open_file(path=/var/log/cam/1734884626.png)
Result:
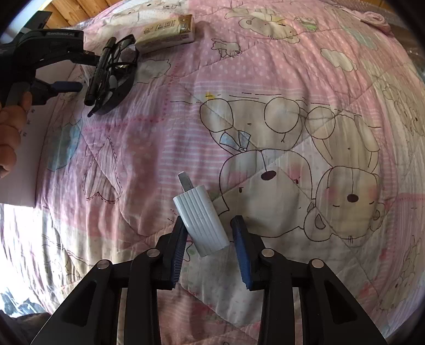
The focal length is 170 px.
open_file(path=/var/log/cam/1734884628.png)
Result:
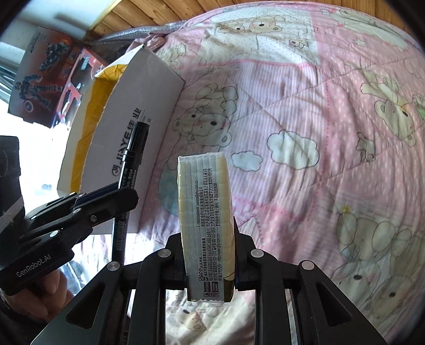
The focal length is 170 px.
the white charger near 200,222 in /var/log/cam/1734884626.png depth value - 11 centimetres
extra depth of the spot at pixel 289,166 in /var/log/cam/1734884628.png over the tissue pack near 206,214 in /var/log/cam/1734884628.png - 11 centimetres
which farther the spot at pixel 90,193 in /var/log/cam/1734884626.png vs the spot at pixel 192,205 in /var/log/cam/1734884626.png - the spot at pixel 90,193 in /var/log/cam/1734884626.png
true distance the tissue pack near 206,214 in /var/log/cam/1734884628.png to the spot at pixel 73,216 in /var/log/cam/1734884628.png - 9 centimetres
